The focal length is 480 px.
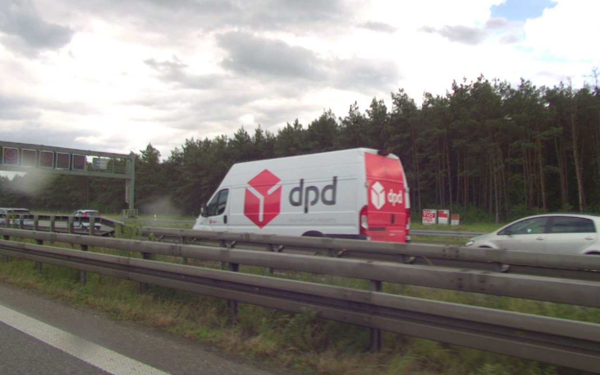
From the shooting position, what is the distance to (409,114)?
50539 millimetres

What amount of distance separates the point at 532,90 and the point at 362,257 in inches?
1914

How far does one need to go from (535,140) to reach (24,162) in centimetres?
5395

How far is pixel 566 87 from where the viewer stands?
4820 cm

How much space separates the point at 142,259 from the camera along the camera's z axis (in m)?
10.7

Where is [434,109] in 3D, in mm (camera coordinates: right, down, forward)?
(13551, -7620, 48781)

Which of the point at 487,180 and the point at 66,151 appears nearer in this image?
the point at 487,180

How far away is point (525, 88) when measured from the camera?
46.8m

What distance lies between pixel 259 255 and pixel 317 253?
1428mm

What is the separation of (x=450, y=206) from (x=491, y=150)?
140ft

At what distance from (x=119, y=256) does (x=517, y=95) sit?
143 feet

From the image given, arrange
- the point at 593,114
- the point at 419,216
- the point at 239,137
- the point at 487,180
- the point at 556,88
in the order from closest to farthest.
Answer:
the point at 487,180
the point at 419,216
the point at 593,114
the point at 556,88
the point at 239,137

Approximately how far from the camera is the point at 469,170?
856cm

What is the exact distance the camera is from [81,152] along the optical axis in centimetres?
5664

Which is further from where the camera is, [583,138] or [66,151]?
[66,151]

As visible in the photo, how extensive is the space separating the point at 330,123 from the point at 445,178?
2042 inches

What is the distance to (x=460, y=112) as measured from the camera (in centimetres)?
4850

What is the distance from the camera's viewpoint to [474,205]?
8.43 meters

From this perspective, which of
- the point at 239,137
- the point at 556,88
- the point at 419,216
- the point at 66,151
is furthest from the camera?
the point at 239,137

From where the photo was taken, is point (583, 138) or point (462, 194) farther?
point (583, 138)

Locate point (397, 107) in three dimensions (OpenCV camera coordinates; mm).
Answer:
(10217, -8118, 50481)

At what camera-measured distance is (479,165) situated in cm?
857

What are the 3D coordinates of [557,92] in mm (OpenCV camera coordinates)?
(24419, -8695, 46165)
